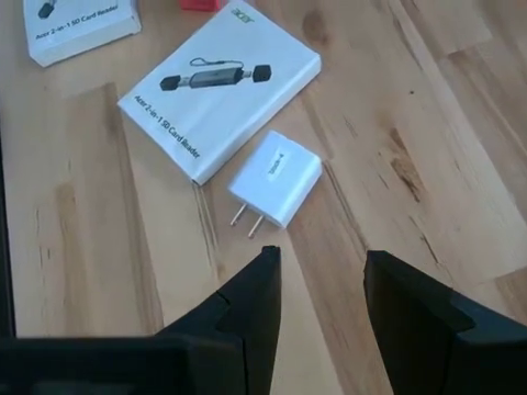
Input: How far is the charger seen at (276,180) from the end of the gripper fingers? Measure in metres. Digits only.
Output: 0.100
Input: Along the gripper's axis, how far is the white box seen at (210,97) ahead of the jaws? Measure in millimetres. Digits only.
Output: 149
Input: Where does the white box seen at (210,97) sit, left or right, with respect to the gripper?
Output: left
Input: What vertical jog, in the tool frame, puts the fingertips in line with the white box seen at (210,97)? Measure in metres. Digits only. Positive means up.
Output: 0.036
